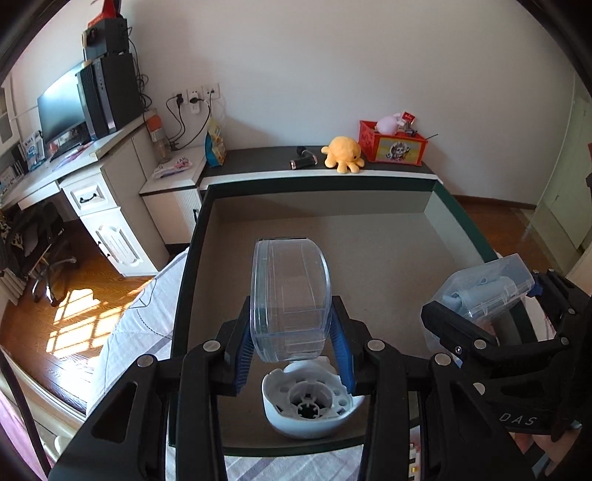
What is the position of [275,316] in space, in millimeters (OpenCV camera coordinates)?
(-7, 32, 98)

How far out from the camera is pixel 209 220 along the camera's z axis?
21.7 centimetres

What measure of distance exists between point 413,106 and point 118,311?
6.535 feet

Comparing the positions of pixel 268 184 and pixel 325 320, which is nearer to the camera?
pixel 325 320

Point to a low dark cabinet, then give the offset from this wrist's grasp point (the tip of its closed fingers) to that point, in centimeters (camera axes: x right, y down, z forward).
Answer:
[259,163], offset (-15.0, -41.6, 89.7)

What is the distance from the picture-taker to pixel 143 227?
2.969ft

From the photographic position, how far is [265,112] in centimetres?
102.6

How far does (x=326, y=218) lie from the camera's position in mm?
270

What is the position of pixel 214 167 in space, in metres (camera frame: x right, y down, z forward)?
(-0.368, -0.366, 1.012)

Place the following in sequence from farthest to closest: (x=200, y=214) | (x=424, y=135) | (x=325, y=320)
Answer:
1. (x=424, y=135)
2. (x=200, y=214)
3. (x=325, y=320)

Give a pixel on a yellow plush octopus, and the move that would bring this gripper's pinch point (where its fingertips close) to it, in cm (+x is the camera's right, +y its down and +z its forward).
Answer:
(342, 154), offset (22.6, -42.9, 79.9)

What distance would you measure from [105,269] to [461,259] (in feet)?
5.34

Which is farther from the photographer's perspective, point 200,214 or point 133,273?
point 133,273

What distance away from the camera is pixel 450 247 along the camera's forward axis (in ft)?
0.75

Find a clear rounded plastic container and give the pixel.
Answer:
[289,292]

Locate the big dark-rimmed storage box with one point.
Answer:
(192, 259)

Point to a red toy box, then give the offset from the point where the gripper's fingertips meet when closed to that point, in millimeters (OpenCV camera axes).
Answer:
(392, 143), offset (505, -536, 845)

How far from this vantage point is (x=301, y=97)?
983 millimetres

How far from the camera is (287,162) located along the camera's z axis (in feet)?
3.35

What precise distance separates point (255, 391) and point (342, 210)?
0.705ft

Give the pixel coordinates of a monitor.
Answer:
[59,107]

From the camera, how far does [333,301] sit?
0.365 ft

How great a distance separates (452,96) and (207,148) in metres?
1.47
